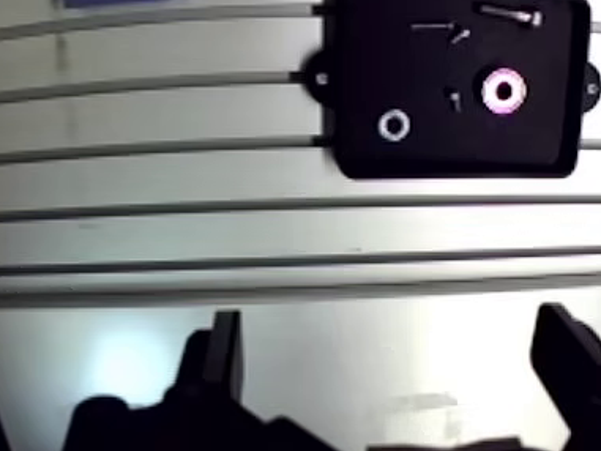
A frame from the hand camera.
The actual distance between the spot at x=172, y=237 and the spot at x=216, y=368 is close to 35.7 cm.
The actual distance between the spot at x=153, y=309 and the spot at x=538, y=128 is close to 34.9 cm.
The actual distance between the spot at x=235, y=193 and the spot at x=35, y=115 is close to 17.0 cm.
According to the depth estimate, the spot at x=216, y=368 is 13.3 cm from the camera.
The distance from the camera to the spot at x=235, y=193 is 46.9 cm.
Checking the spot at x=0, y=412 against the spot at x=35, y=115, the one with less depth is the spot at x=35, y=115.
